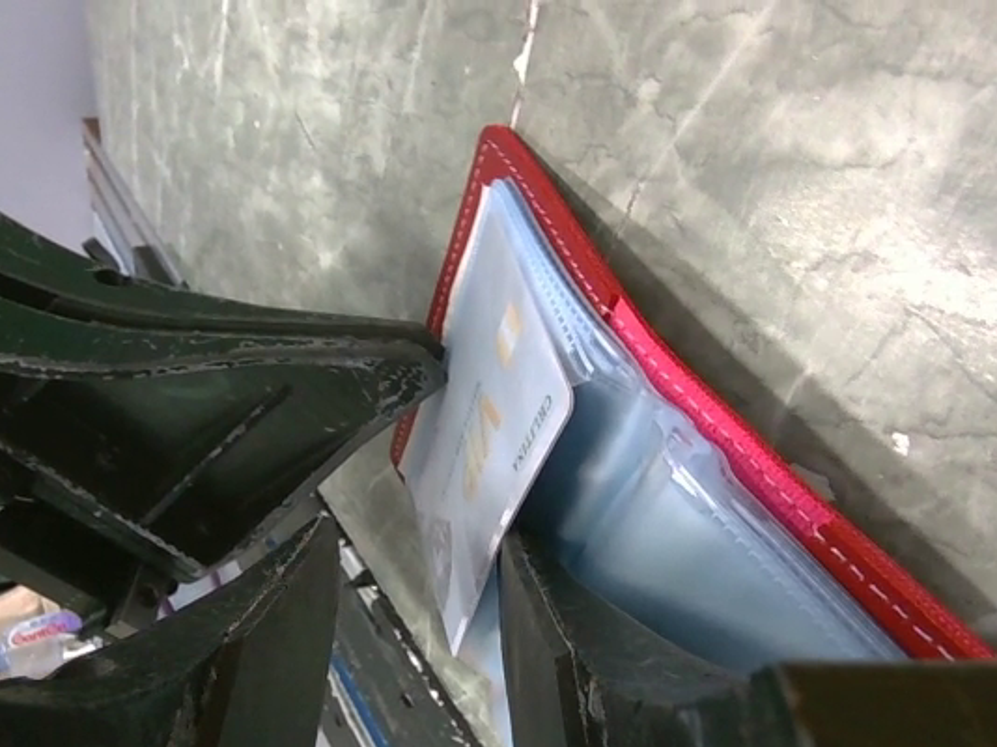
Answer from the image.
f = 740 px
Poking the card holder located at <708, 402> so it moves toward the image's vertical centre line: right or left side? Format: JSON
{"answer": "right"}

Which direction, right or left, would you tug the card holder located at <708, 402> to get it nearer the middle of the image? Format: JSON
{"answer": "left"}

